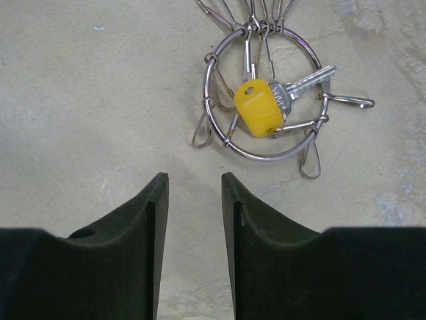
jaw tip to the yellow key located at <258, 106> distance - 2 inches
